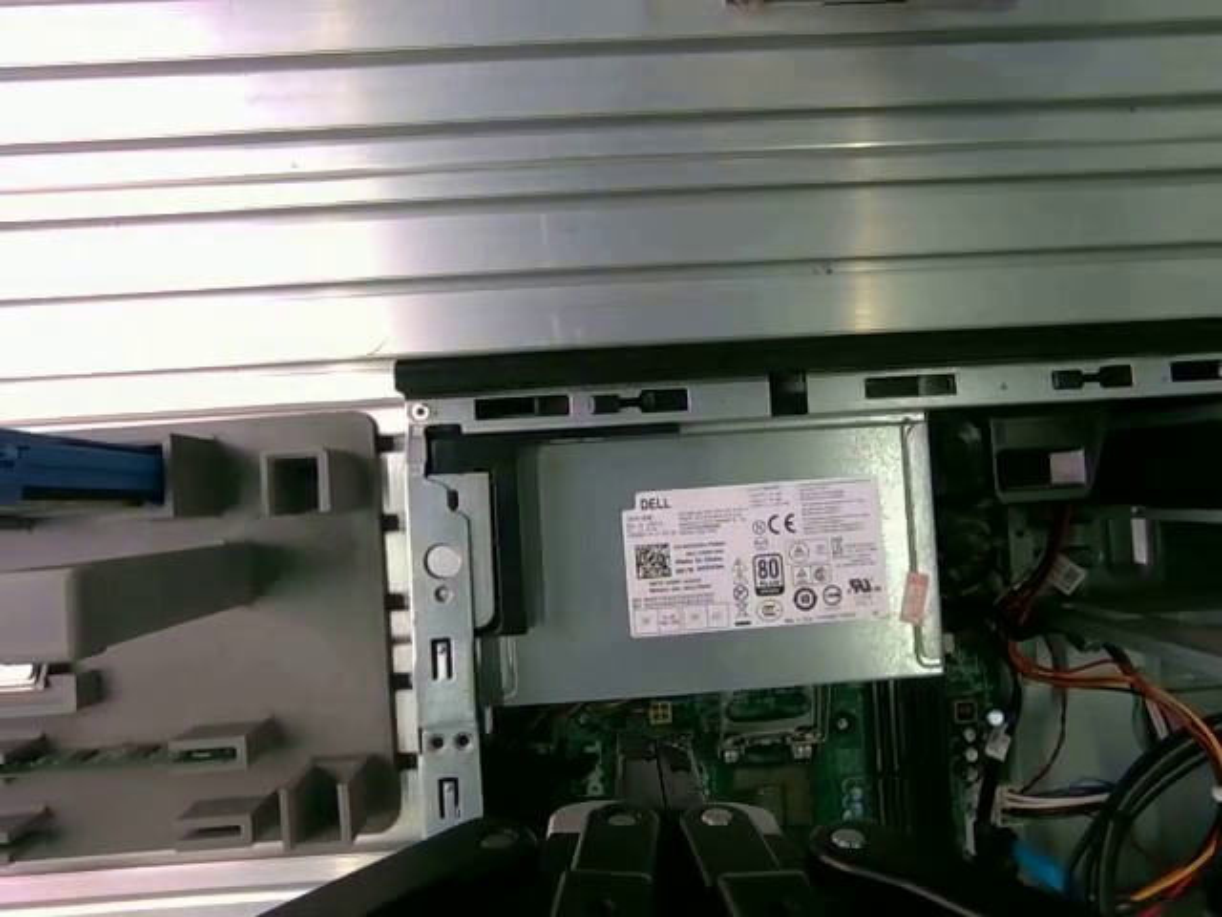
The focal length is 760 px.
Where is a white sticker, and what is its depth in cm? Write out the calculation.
Position in the image: (753, 554)
Opposite edges: (627, 566), (880, 546)
Size in the image = √((880 - 627)² + (566 - 546)²) = 254 px
Physical size ≈ 7.6 cm
Distance = focal length · physical size / size in the image = 760 · 7.6 / 254 = 22.7 cm
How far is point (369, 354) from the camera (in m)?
0.381
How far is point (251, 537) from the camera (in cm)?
37.0
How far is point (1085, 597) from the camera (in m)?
0.354
